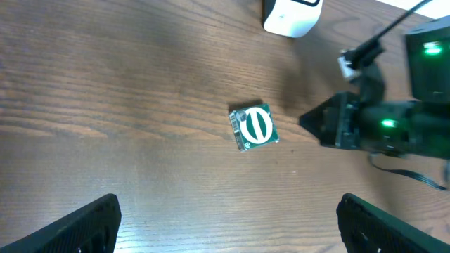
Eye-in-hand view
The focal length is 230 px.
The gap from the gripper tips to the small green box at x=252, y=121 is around 0.26 m.
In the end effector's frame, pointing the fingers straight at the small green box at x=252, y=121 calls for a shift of 0.04 m right and 0.07 m down.
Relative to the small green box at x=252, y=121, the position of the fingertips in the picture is lower.
